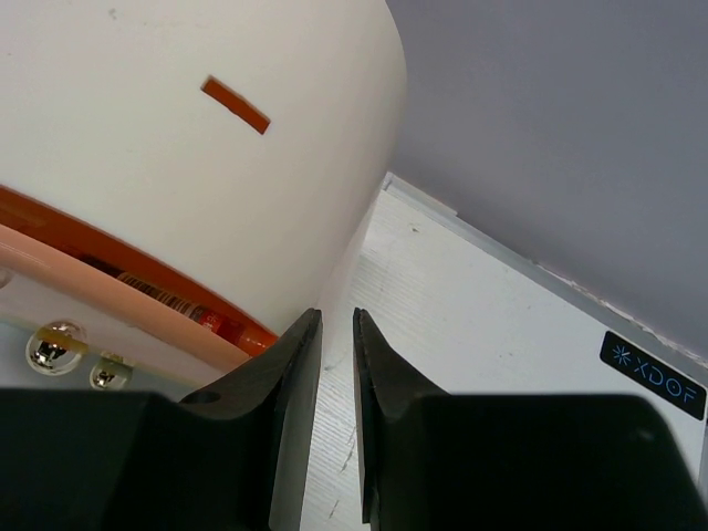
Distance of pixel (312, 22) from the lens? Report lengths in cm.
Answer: 16.4
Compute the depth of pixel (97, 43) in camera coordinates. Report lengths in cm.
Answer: 12.5
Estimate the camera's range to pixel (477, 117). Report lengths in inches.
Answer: 14.0
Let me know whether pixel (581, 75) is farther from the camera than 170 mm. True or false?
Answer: true
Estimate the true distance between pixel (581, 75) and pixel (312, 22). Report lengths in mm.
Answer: 215
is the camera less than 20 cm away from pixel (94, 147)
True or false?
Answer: true
